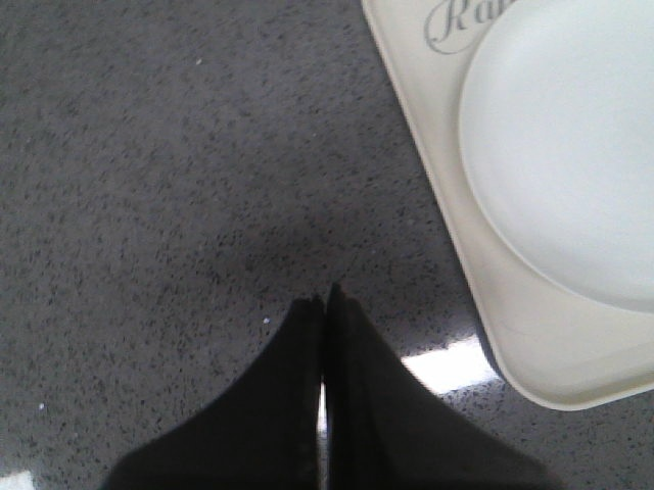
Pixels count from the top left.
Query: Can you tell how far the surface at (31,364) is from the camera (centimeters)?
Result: 28.6 centimetres
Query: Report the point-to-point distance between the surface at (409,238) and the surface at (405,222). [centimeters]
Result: 0.9 centimetres
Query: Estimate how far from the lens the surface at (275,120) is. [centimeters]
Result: 29.4 centimetres
